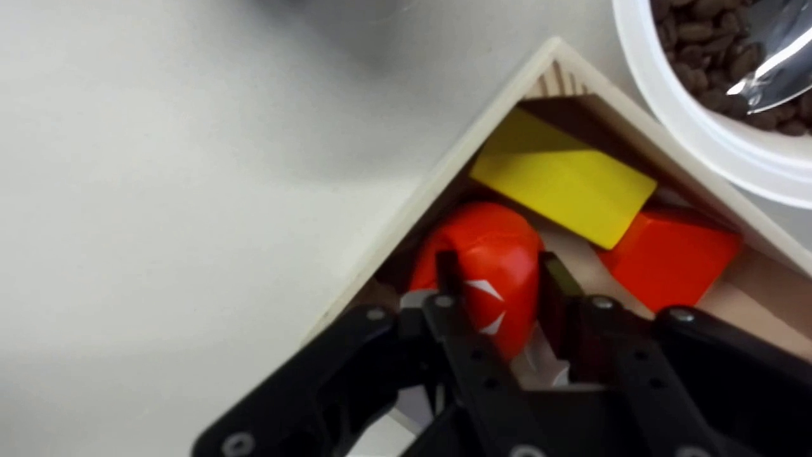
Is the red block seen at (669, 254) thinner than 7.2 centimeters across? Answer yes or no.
Yes.
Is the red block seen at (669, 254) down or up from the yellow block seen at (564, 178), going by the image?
Down.
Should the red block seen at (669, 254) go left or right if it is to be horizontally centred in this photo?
Left.
